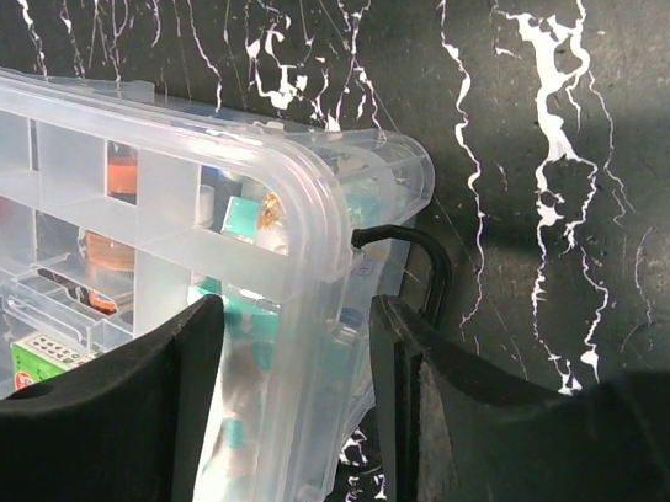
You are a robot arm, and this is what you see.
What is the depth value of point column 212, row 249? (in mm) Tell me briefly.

The z-distance from the camera to point column 212, row 249 is 145 mm.

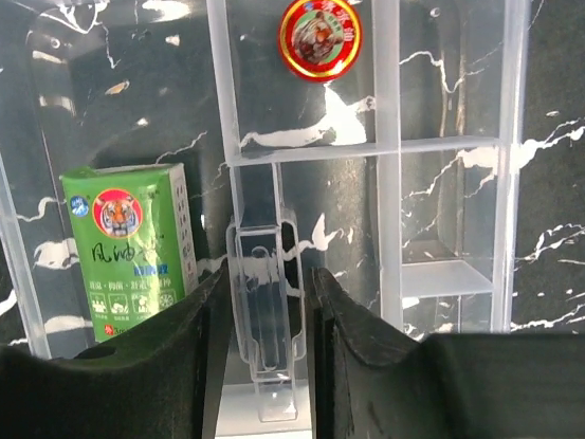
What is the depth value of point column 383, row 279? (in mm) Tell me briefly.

The z-distance from the camera to point column 383, row 279 is 153 mm.

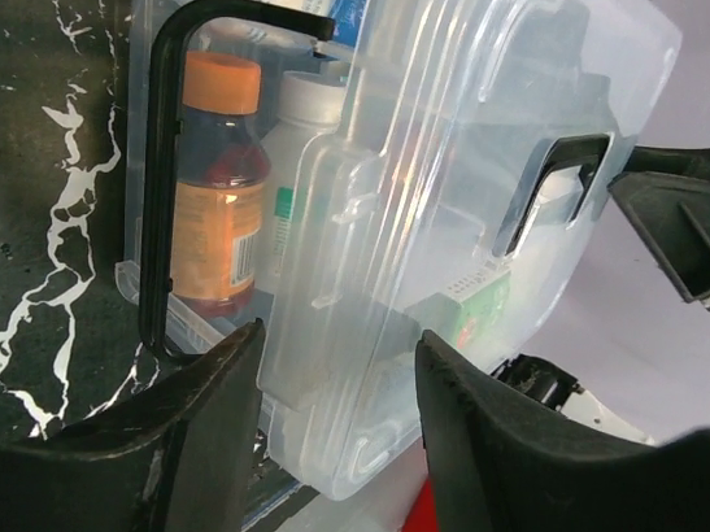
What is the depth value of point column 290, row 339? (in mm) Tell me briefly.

The z-distance from the camera to point column 290, row 339 is 124 mm.

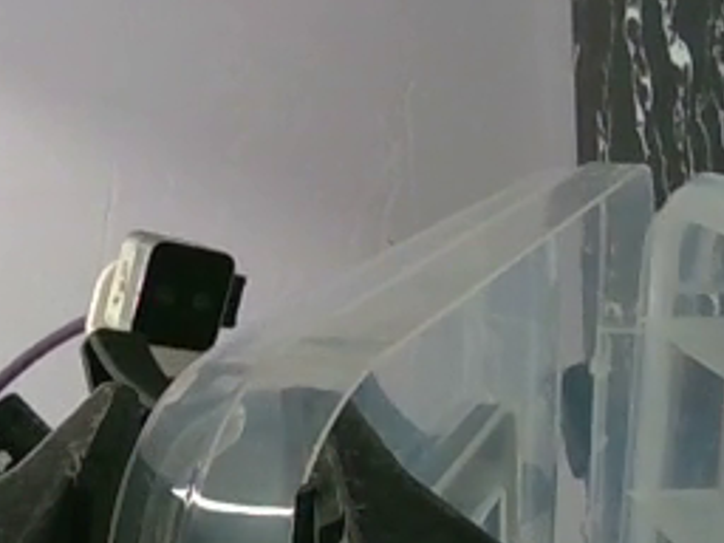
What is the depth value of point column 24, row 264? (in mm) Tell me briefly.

The z-distance from the camera to point column 24, row 264 is 757 mm.

